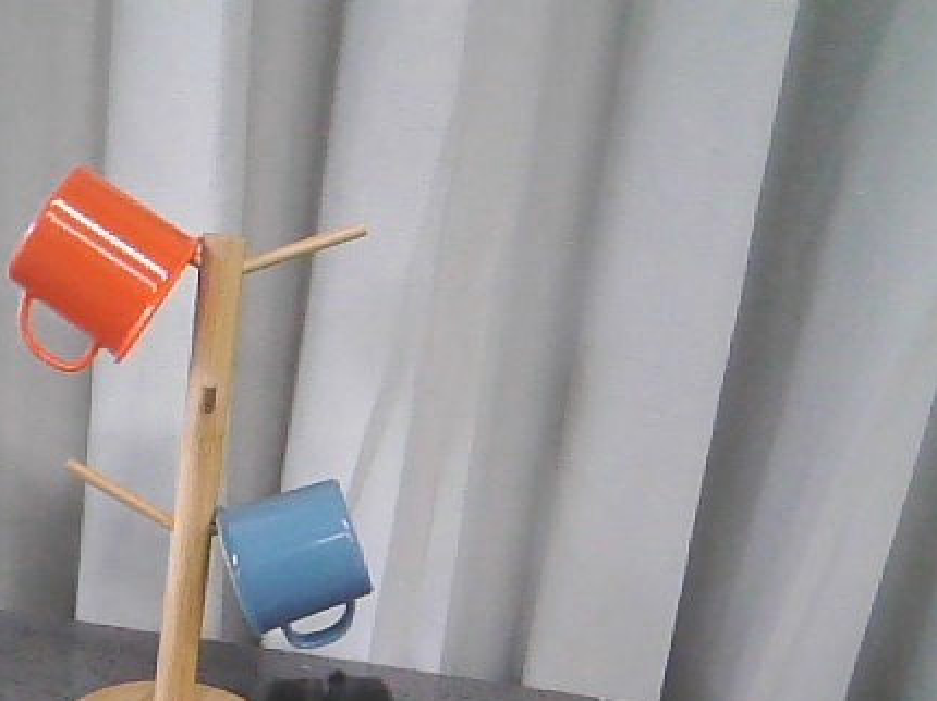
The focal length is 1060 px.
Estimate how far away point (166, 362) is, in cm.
71.0
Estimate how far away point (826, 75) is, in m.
0.621
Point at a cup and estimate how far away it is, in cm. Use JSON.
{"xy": [99, 255], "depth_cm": 50.5}
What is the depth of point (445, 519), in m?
0.707
